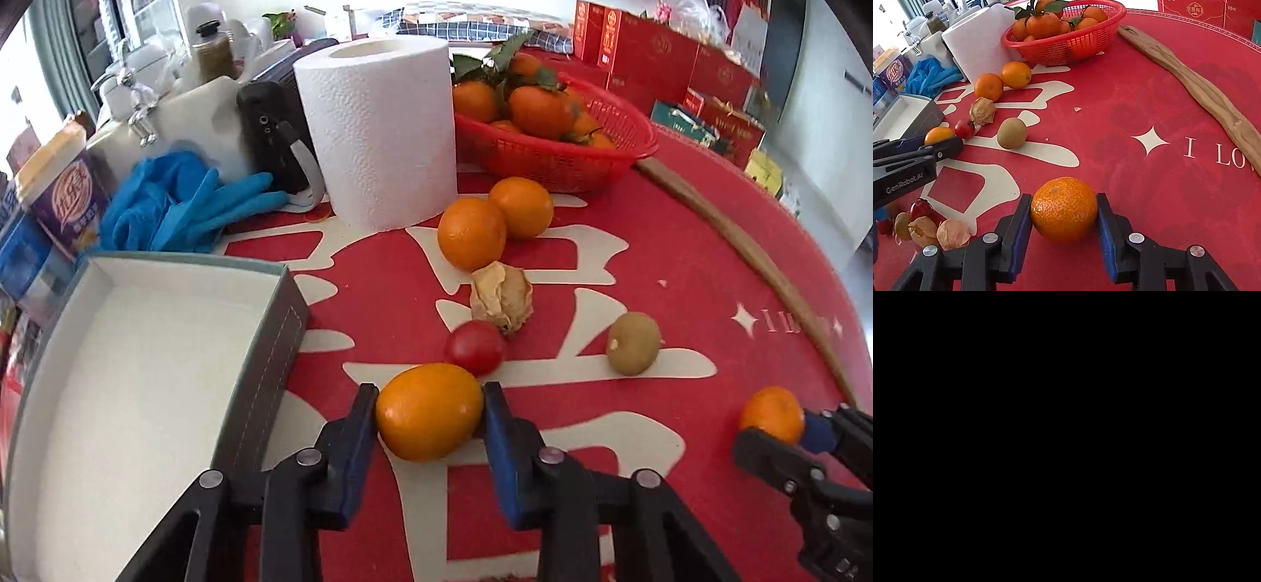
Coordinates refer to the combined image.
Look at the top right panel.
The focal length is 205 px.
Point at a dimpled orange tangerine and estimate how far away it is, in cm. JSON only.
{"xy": [1063, 209], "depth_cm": 9.4}
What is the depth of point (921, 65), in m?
0.306
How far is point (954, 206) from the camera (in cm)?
15.8
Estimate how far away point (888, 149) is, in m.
0.155
